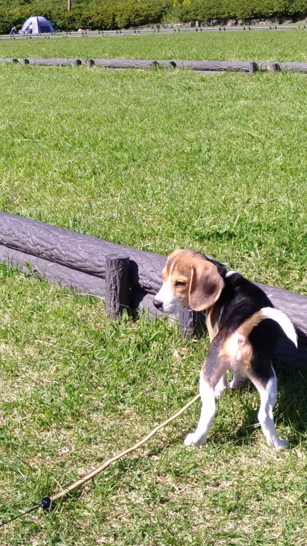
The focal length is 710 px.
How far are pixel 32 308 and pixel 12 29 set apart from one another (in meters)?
37.5

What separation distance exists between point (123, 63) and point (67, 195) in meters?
9.70

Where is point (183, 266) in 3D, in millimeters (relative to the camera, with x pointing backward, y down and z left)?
(-2935, -25, -124)

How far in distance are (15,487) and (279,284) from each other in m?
1.98

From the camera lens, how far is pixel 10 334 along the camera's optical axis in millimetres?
4013

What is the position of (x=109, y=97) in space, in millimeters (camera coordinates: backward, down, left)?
(-11333, -2731, 692)

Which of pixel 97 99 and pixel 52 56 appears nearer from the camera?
pixel 97 99

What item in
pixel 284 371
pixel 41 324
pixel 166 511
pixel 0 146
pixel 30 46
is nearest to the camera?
pixel 166 511

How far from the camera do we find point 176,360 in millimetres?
3607

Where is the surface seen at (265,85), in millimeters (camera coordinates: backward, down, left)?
(-11737, -3024, -1824)

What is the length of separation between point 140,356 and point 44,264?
4.01 feet

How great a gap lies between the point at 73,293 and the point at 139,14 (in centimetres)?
3850

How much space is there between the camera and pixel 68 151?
7638 millimetres

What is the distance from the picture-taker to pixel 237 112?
30.7 ft

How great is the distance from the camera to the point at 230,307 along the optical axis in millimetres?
2877

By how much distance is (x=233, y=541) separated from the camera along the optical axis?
2481 mm

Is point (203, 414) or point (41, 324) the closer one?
point (203, 414)

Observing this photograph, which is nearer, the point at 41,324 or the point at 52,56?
the point at 41,324

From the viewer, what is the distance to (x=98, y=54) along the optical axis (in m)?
19.7

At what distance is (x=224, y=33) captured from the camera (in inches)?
1145

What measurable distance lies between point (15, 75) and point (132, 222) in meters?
10.8

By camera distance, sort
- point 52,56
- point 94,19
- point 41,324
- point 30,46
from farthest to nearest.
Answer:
1. point 94,19
2. point 30,46
3. point 52,56
4. point 41,324

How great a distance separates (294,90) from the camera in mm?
11102
